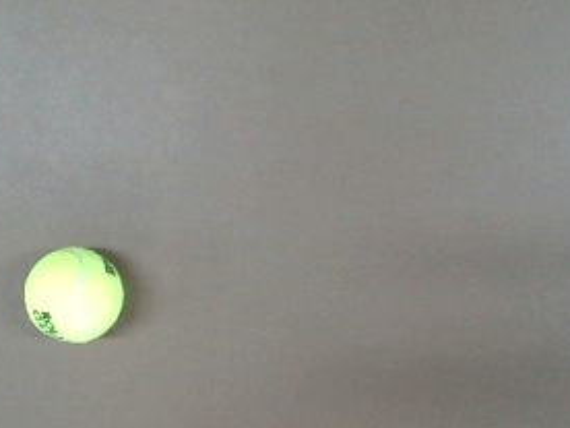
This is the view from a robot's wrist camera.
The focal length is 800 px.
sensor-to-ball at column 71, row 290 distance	54.8 cm.
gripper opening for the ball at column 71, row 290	6.6 cm.
